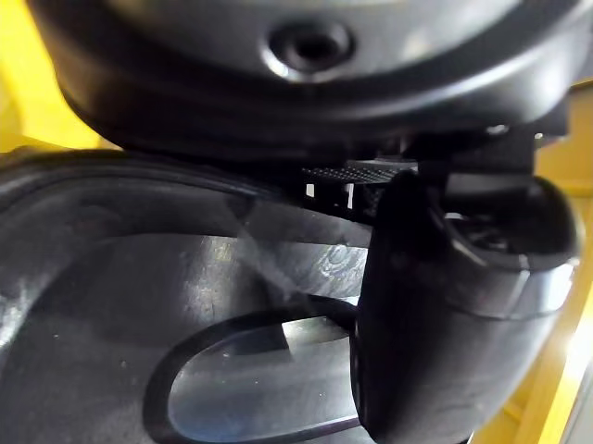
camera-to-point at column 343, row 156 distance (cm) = 6.0
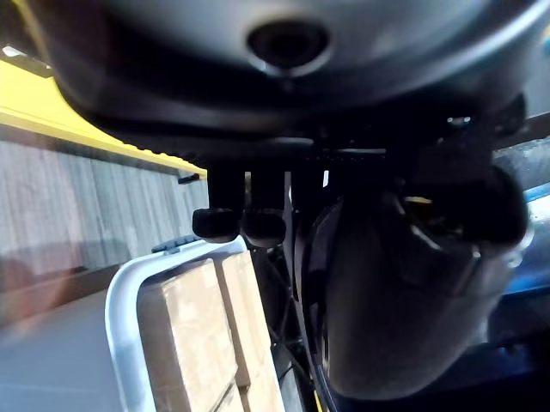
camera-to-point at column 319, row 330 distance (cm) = 8.5
